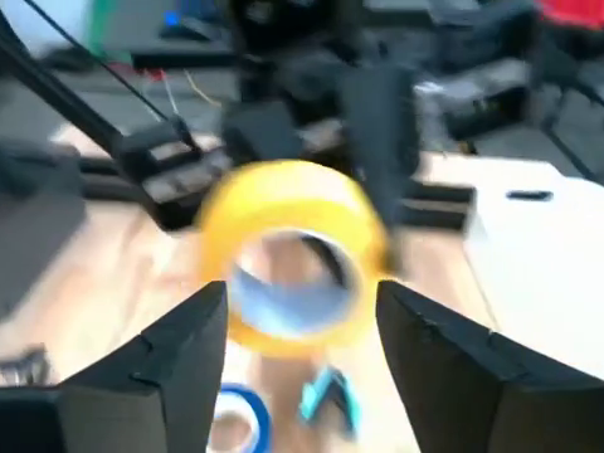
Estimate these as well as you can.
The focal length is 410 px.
If you slide a card upward over the picture from the bottom, which of the yellow tape roll seen at column 293, row 195 or the blue tape roll seen at column 232, row 389 disappears sooner?
=> The blue tape roll.
If this photo were converted to a disparity image with closer points shown lighter, which would be lighter, the blue tape roll seen at column 232, row 389 or the yellow tape roll seen at column 293, row 195?
=> The yellow tape roll.
